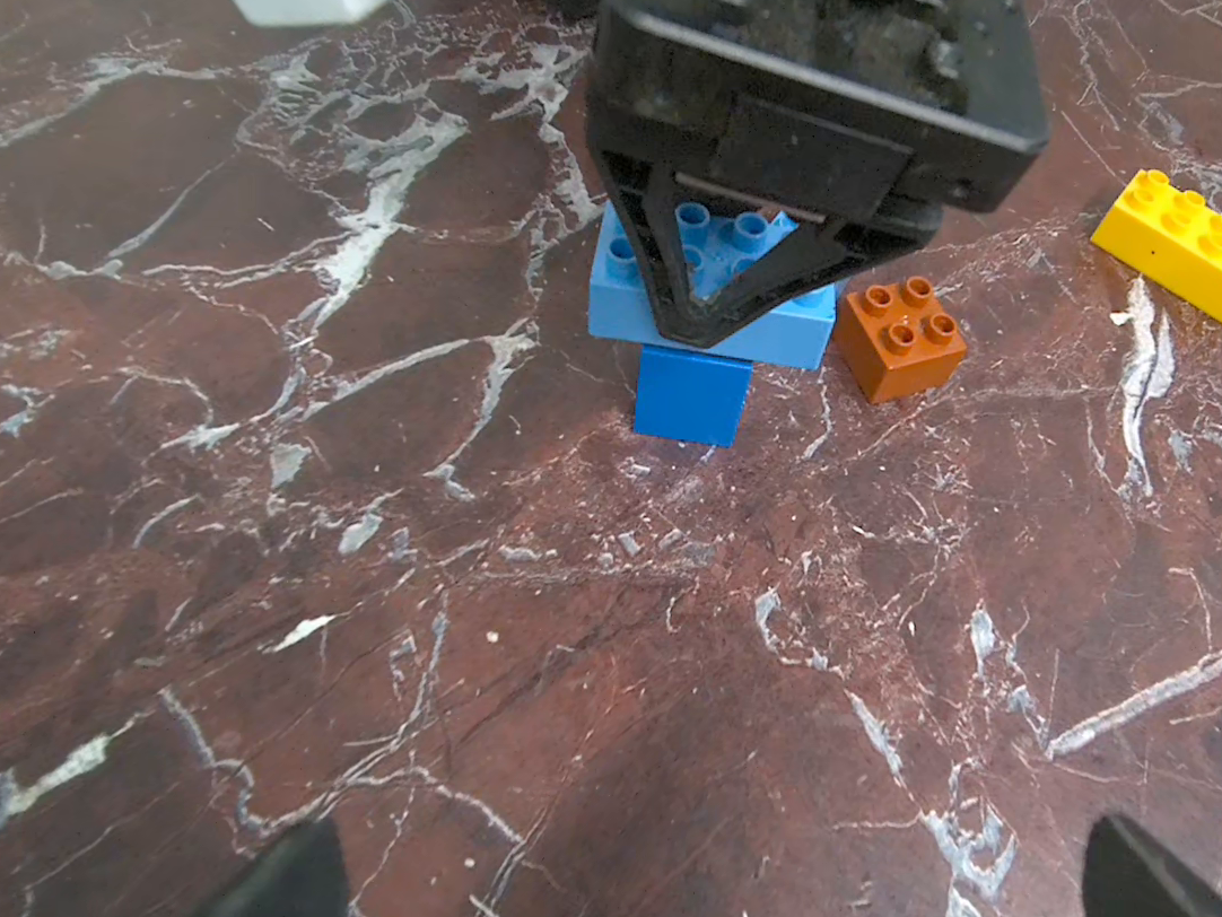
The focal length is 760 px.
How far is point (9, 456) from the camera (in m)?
0.209
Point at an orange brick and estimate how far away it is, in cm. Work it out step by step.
Pixel: (900, 343)
Edges: (846, 363), (947, 312)
Size in pixels = sqrt((947 - 846)**2 + (363 - 312)**2) = 113 px
Real size ~ 3.7 cm
Depth = focal length * real size / size in pixels = 760 * 3.7 / 113 = 24.9 cm
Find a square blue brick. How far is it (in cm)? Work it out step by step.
Pixel: (689, 404)
Edges: (638, 388), (745, 404)
Size in pixels = sqrt((745 - 638)**2 + (404 - 388)**2) = 108 px
Real size ~ 3.2 cm
Depth = focal length * real size / size in pixels = 760 * 3.2 / 108 = 22.5 cm
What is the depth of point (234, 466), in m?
0.217
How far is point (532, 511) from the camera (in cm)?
22.2
